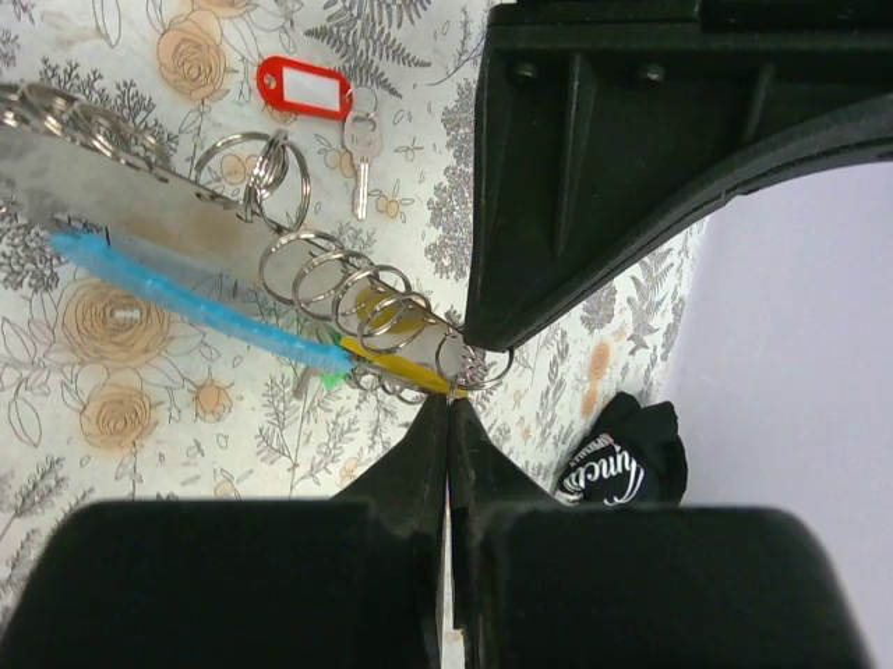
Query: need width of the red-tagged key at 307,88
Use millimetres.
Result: 22
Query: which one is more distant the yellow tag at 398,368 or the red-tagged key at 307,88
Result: red-tagged key
